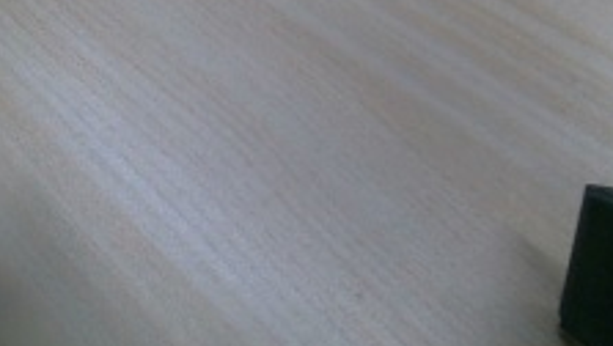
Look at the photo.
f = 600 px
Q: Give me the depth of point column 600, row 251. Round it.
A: It's 0.08 meters away.
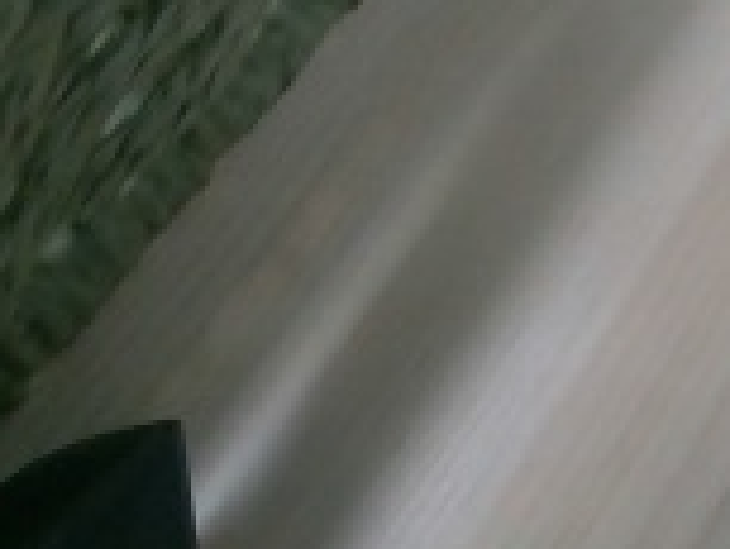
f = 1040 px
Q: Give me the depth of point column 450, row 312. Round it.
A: It's 0.12 meters away.
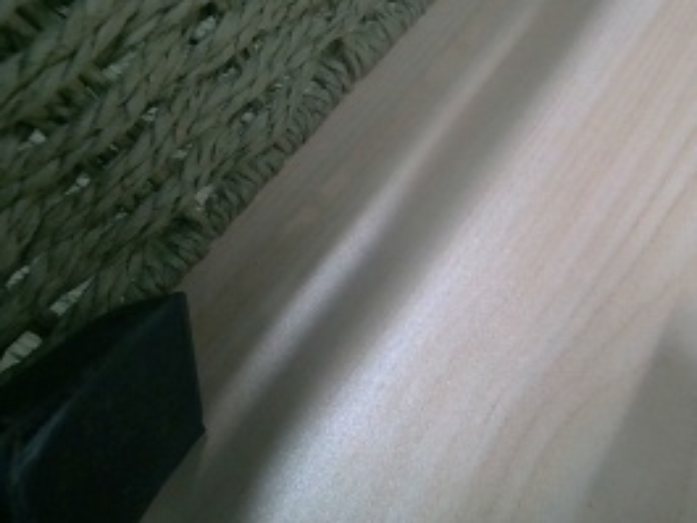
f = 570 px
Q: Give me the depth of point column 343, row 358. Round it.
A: It's 0.10 meters away.
